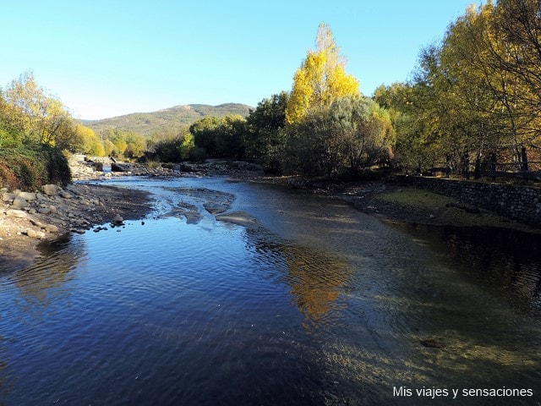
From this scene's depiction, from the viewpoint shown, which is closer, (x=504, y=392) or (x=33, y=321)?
(x=504, y=392)

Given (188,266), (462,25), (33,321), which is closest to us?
(33,321)

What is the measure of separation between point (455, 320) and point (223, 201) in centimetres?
2562

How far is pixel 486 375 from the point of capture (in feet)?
22.6

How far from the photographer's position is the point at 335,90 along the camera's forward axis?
167 ft

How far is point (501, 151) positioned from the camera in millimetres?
29000

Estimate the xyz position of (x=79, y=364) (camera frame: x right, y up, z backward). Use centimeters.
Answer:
(-413, -349, -708)

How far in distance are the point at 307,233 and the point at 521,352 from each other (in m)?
12.7

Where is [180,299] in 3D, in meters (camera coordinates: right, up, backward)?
(-2.87, -3.09, -10.44)

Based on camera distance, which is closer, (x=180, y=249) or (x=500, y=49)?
(x=180, y=249)

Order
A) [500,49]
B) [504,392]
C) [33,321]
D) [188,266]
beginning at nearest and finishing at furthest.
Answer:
[504,392], [33,321], [188,266], [500,49]

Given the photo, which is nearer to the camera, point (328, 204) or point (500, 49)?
point (500, 49)

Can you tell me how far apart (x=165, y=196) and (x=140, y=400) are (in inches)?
1219

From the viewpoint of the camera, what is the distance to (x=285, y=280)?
490 inches

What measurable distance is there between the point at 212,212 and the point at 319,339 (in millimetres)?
19334

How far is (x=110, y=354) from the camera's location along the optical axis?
7438mm

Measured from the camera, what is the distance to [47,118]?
54688 millimetres

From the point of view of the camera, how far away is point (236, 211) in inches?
1074

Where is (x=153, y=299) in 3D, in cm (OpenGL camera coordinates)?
(-372, -307, -1038)

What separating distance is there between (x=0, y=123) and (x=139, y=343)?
31156 millimetres

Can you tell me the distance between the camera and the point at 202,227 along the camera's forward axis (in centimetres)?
2095

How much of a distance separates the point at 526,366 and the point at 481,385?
1506 millimetres

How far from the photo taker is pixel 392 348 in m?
7.88
